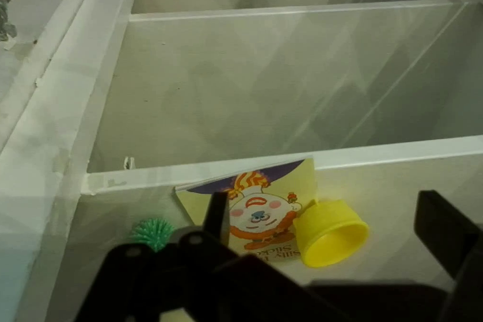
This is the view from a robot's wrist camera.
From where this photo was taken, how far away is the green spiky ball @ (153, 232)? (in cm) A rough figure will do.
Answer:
Around 26 centimetres.
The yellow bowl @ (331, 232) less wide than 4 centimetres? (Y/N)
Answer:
N.
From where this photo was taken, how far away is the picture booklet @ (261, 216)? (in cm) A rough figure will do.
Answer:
Approximately 29 centimetres.
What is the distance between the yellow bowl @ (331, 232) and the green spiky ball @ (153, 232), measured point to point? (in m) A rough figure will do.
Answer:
Just about 0.14 metres.
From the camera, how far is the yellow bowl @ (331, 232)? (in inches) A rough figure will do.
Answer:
The yellow bowl @ (331, 232) sits about 11 inches away.
